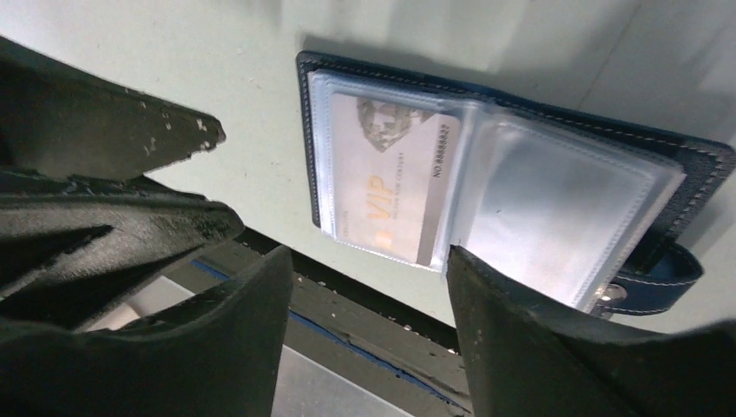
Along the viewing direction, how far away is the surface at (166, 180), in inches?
10.8 in
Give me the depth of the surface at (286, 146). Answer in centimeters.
20.0 cm
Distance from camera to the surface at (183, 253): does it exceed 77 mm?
yes
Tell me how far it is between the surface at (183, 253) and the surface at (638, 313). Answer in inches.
6.9 in
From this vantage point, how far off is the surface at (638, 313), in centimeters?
15.1 cm
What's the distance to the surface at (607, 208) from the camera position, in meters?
0.128 m
